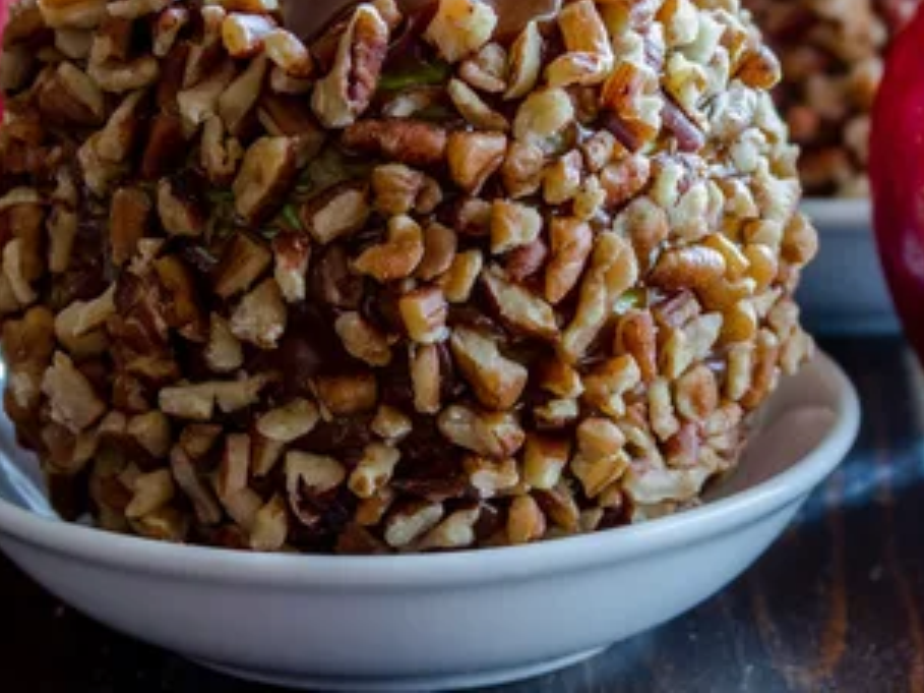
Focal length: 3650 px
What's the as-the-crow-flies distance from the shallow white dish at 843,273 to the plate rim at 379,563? 5.0 in.
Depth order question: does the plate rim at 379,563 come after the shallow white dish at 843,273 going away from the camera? No.
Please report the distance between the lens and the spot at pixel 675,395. 15.4 in.
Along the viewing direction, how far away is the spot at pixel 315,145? 14.9 in.
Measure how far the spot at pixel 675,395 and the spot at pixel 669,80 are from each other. 1.3 in.
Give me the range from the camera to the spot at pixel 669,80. 15.3 in.
